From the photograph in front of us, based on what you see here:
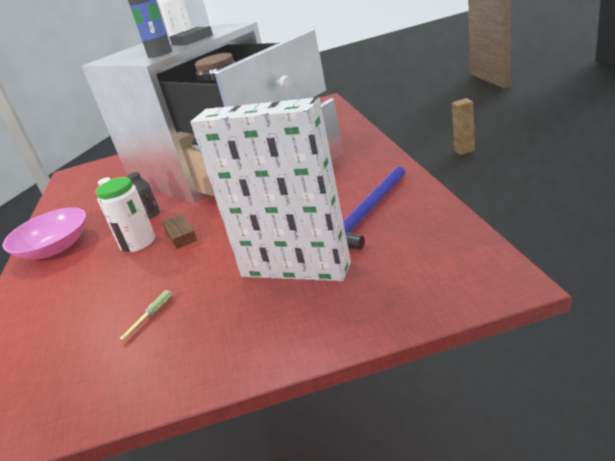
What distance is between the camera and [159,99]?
1.143 metres

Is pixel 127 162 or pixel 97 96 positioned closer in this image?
pixel 97 96

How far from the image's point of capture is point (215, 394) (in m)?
0.730

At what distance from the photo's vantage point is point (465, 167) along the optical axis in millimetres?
2680

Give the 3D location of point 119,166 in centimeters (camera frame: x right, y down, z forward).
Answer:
(-59.5, -20.2, 161.6)

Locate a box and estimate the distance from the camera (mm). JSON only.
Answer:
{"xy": [276, 188], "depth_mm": 828}

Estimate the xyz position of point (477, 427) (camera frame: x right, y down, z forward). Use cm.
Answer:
(45.8, 53.4, 141.7)

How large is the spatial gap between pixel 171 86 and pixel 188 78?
190 mm

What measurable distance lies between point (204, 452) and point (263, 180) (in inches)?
40.61

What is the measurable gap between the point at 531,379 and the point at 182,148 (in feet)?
3.840

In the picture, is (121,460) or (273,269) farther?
(121,460)

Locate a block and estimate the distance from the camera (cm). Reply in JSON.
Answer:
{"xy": [179, 231], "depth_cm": 110.9}

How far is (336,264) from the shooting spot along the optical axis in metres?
0.877

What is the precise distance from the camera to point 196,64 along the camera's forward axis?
1.108 m

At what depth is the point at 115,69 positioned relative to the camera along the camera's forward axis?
119.4 cm

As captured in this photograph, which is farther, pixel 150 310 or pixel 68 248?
pixel 68 248

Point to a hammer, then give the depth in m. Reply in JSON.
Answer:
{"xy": [368, 206], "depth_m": 1.053}

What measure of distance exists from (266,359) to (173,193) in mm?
690

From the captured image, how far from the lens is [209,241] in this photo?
1.101 metres

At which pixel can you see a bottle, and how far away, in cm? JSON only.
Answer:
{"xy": [145, 195], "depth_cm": 122.2}

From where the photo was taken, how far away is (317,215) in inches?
32.78
